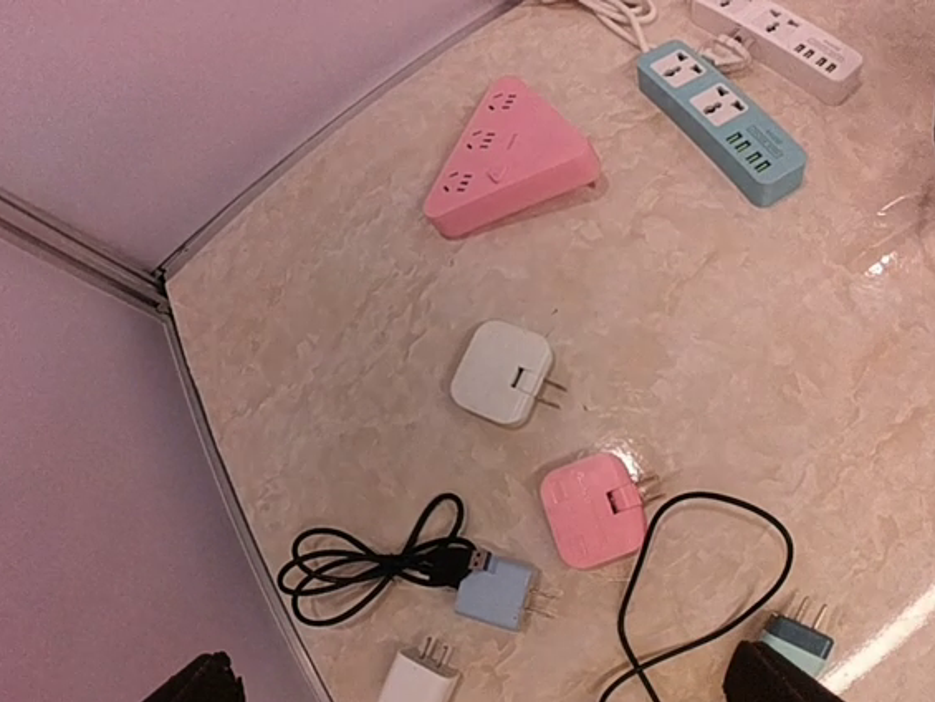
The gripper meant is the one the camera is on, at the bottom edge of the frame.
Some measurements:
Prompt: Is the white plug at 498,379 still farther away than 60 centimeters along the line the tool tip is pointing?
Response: no

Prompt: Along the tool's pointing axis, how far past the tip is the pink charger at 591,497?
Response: Around 226 millimeters forward.

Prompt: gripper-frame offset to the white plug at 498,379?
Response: You'd move 17 millimeters right, 74 millimeters down and 294 millimeters forward.

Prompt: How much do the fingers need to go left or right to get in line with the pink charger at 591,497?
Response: Something like 72 millimeters right.

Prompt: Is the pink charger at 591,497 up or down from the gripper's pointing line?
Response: The gripper should go down.

